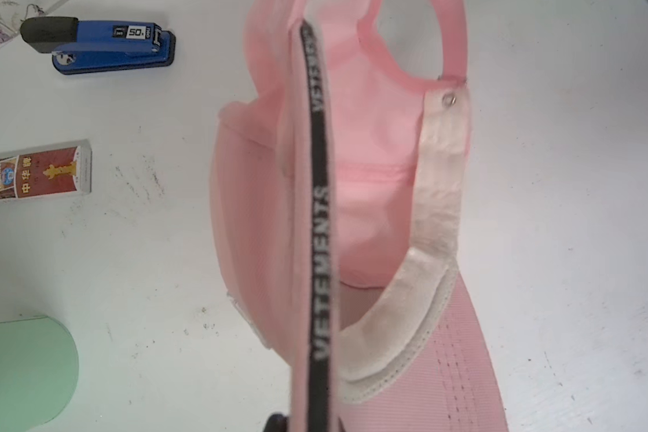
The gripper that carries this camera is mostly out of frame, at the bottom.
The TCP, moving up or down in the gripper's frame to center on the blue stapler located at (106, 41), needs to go 5 centimetres up.
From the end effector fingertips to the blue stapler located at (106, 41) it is 43 centimetres.
